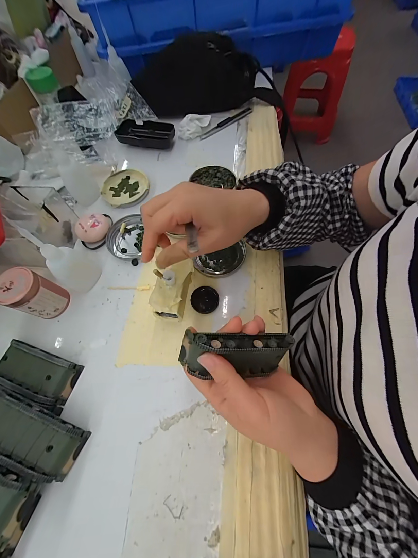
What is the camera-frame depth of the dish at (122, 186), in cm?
36.8
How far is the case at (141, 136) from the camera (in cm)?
41.0
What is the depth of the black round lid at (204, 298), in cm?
27.7
